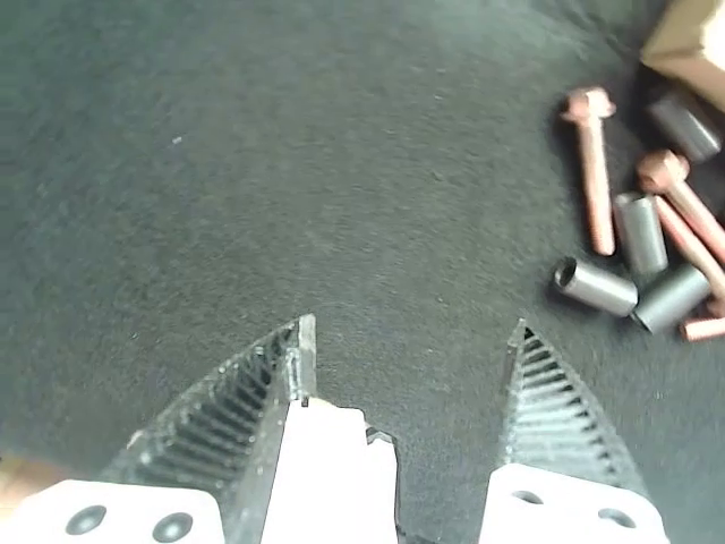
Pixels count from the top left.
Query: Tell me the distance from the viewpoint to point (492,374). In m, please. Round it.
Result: Close to 0.25 m.
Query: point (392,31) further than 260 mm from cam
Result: nope
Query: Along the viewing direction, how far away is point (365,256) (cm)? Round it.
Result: Roughly 23 cm.
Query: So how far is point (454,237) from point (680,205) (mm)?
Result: Approximately 97 mm.
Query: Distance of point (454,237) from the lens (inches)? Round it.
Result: Around 9 in.
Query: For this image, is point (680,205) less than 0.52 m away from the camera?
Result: yep
